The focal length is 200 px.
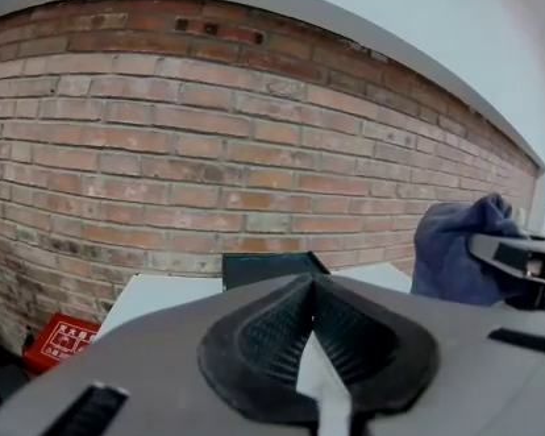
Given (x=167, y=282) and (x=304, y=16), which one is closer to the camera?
(x=304, y=16)

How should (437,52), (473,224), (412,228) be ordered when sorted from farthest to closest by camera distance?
(412,228) > (437,52) > (473,224)

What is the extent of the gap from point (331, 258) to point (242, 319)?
22.54 inches

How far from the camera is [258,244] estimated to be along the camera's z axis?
54.5 cm

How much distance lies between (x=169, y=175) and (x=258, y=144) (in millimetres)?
227

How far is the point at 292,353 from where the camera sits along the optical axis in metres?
0.100

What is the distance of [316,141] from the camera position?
48.4 cm

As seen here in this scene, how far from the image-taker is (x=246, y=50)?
0.381 meters

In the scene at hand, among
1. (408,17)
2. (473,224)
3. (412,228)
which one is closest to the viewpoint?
(473,224)

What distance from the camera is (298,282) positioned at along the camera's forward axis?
0.348ft

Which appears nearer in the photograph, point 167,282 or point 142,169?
point 142,169

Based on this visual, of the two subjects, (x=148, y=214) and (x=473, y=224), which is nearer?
(x=473, y=224)

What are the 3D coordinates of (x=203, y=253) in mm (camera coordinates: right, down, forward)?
(-179, 94, 527)

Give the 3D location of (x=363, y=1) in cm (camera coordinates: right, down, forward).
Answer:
(18.3, -47.6, 24.8)

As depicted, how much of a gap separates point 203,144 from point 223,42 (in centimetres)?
25.5

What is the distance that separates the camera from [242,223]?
1.706 feet

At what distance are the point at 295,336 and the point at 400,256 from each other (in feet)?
2.463

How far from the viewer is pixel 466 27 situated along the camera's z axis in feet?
0.917

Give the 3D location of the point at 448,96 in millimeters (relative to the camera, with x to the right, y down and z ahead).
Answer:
(694, -463, 501)

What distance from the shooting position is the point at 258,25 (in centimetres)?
35.9

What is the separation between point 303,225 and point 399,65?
0.614 meters

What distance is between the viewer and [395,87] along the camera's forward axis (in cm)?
46.2

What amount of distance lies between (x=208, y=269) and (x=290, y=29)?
0.670 meters
